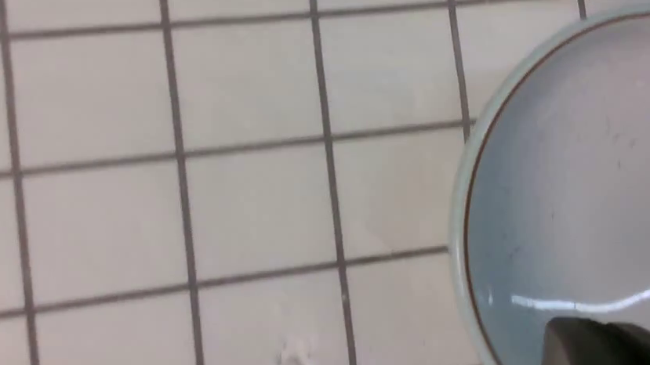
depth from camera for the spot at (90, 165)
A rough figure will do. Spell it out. twenty-one centimetres
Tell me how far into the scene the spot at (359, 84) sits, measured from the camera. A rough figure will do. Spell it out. twenty-three centimetres
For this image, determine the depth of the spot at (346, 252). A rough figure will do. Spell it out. twenty-three centimetres
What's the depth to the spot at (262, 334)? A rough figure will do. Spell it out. twenty-two centimetres
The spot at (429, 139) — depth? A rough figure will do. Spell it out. twenty-three centimetres
